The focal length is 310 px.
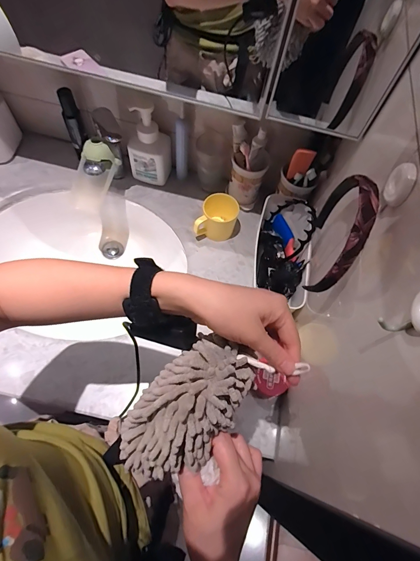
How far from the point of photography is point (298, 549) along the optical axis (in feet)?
3.62

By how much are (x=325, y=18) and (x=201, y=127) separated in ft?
1.04

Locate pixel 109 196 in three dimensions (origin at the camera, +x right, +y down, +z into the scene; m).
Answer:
(-0.242, -0.201, 0.763)

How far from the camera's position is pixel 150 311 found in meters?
0.29

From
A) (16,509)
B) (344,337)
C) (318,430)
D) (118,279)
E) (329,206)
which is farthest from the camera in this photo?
(344,337)

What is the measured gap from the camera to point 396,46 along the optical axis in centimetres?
48.3

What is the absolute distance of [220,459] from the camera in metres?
0.28

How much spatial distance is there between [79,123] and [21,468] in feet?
2.34

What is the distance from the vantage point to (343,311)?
60.5cm

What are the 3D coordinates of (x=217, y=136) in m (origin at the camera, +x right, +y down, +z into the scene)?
(0.016, -0.314, 0.693)

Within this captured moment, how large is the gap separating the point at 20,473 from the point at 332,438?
0.49 meters

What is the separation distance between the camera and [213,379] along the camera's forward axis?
0.27 metres

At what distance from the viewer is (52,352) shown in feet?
1.89

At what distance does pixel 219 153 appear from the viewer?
69.0 cm

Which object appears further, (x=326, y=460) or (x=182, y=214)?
(x=182, y=214)

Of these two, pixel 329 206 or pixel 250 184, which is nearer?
pixel 329 206

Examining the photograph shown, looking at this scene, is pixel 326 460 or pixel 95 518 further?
pixel 326 460

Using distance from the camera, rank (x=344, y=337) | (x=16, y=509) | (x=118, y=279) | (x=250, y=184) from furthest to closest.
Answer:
(x=250, y=184), (x=344, y=337), (x=118, y=279), (x=16, y=509)

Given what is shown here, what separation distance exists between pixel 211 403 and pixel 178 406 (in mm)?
29

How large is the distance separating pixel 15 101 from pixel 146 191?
33.1 cm

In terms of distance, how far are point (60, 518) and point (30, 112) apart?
806 mm

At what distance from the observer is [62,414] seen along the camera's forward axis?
0.53m

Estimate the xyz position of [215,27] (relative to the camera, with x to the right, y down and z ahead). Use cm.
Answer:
(1.6, -65.0, 82.4)
